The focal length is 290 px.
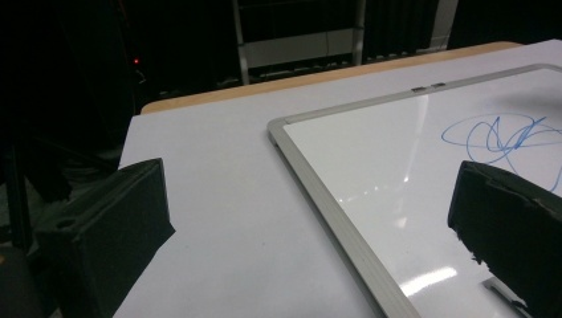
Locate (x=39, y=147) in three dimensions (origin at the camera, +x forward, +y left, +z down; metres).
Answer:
(1.119, 0.950, -0.045)

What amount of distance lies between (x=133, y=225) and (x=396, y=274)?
0.16 meters

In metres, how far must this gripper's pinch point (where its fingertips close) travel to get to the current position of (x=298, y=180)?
0.15

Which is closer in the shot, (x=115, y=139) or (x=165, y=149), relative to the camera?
(x=165, y=149)

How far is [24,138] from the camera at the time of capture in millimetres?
1063

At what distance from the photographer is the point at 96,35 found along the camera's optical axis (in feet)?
3.32

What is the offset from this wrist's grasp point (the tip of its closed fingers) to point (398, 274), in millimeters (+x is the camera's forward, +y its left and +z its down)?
(65, -64, 65)

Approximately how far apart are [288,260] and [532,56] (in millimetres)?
570

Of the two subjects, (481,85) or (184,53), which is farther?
(184,53)

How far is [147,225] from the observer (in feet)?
0.26

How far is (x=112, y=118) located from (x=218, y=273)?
114.7cm

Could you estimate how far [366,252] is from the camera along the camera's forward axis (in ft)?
0.62

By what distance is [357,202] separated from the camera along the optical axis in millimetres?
232

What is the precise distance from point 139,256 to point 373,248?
16.2cm

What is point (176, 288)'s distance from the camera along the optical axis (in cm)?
18.9

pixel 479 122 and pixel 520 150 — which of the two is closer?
pixel 520 150

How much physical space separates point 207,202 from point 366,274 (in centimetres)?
14.6

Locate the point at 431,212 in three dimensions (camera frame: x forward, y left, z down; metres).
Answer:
(0.217, -0.114, 0.040)

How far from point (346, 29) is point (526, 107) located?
1651 millimetres

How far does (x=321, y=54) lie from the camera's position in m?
1.86

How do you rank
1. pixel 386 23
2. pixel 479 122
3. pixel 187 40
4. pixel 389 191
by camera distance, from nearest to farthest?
1. pixel 389 191
2. pixel 479 122
3. pixel 187 40
4. pixel 386 23

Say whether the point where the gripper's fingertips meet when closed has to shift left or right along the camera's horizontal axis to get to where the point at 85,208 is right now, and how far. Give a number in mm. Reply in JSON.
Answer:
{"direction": "left", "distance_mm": 52}

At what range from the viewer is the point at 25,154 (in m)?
1.08

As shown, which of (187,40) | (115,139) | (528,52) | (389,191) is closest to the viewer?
(389,191)

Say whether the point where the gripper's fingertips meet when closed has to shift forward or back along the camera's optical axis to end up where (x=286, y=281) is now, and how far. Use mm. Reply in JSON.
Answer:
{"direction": "forward", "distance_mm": 73}

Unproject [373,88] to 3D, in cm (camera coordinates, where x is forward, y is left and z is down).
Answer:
(42.8, -13.7, -10.6)

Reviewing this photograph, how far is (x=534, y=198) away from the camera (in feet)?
0.21
